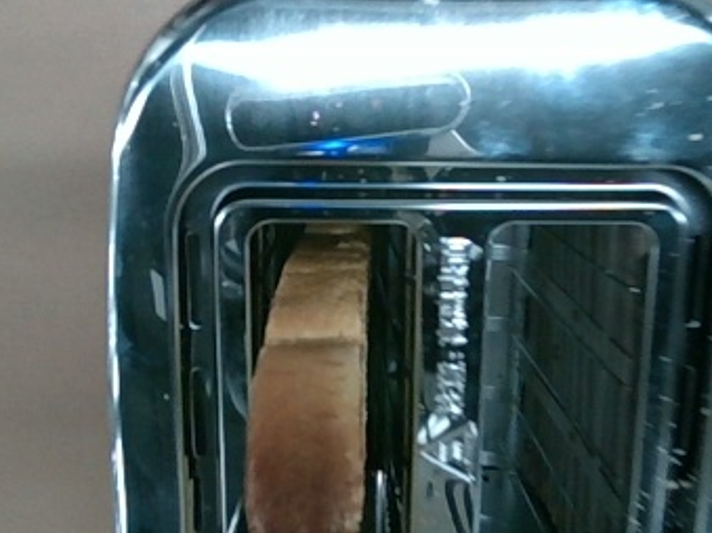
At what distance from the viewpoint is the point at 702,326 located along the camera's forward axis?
179 mm

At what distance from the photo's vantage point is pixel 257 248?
0.173 m

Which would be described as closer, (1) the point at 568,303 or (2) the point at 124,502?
(2) the point at 124,502

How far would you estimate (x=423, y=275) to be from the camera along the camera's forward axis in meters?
0.173

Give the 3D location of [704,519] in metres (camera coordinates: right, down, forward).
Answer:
(0.080, 0.058, 0.190)

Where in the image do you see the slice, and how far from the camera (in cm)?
(311, 370), 14.6 cm

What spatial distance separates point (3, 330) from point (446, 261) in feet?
0.861

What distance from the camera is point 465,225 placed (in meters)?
0.169

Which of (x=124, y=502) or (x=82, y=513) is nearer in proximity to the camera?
(x=124, y=502)

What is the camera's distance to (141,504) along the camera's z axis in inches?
7.25

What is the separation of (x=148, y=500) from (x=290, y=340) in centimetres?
5.9

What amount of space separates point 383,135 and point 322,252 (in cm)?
3.4

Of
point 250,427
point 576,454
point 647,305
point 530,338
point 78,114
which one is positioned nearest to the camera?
point 250,427

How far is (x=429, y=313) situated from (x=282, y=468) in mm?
56

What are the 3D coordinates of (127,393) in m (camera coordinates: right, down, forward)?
(-0.049, 0.027, 0.178)

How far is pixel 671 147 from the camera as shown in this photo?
6.58 inches

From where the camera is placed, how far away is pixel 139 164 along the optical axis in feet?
0.540

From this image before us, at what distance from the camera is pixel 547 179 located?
6.58 inches
